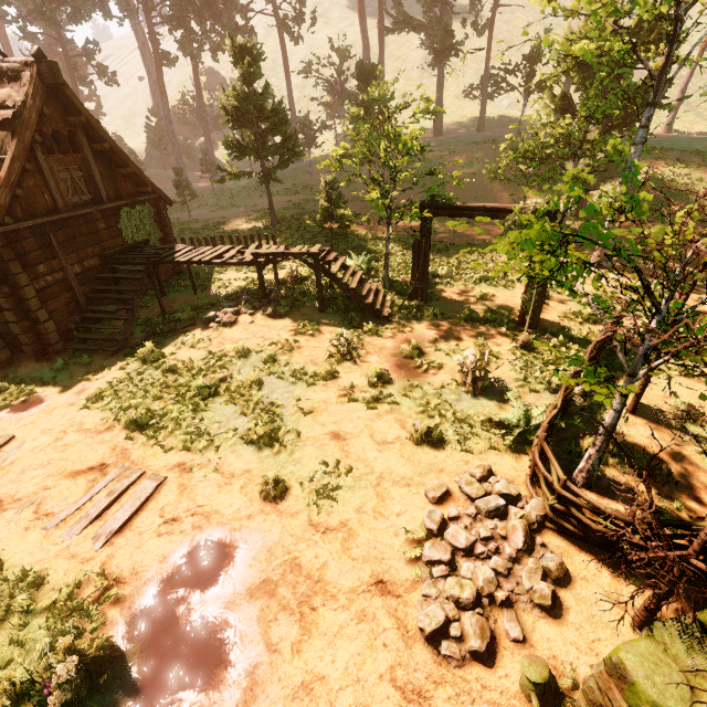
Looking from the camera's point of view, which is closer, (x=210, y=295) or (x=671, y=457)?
(x=671, y=457)

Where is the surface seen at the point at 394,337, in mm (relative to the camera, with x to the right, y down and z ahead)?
(1302, -503, 11109)

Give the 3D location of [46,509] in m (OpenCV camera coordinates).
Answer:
(-5.24, 2.67, 6.04)

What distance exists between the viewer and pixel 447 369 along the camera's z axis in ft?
31.1

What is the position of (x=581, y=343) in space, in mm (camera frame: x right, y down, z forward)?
(6821, -314, 10570)

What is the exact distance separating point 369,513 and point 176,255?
1103cm

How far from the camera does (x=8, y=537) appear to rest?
5.63 metres

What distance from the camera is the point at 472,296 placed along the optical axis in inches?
520

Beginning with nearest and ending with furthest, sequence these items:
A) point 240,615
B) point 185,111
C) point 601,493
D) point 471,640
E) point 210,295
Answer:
point 471,640, point 240,615, point 601,493, point 210,295, point 185,111

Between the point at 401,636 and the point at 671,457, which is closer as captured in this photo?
the point at 401,636

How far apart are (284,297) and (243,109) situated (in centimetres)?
1136

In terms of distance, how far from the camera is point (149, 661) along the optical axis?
4.24m

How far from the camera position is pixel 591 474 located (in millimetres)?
5844

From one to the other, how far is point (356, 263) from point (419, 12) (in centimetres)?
8213

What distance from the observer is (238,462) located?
679 centimetres

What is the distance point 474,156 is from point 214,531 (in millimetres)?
34714

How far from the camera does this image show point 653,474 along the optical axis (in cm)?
623

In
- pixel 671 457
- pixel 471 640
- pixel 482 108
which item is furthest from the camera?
pixel 482 108

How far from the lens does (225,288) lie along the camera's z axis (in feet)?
48.2

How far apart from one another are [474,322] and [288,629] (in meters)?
9.88

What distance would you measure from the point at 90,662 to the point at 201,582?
132 centimetres

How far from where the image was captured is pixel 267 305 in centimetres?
1201
